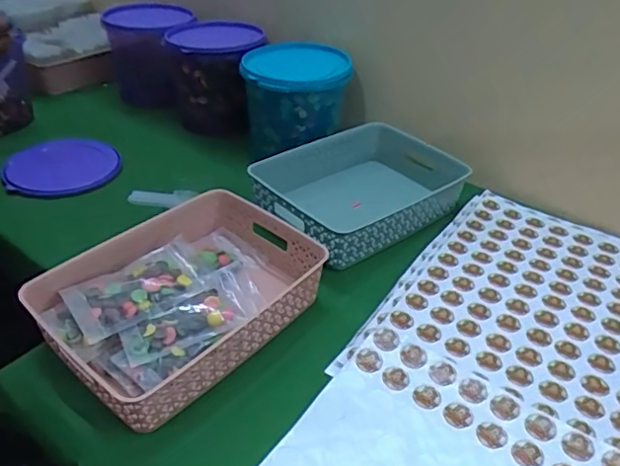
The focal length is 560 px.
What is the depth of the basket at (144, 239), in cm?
70.1
